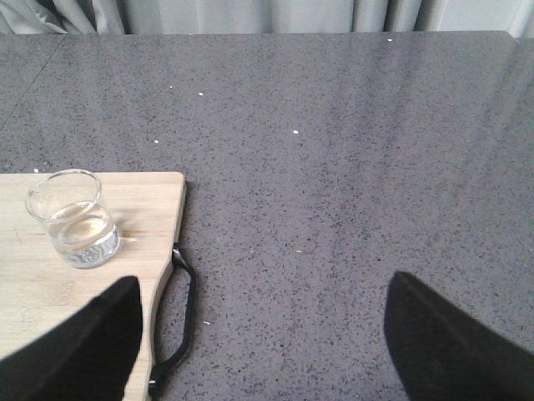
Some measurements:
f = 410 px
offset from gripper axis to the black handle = Left by 0.07 metres, down by 0.13 metres
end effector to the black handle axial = 0.11 metres
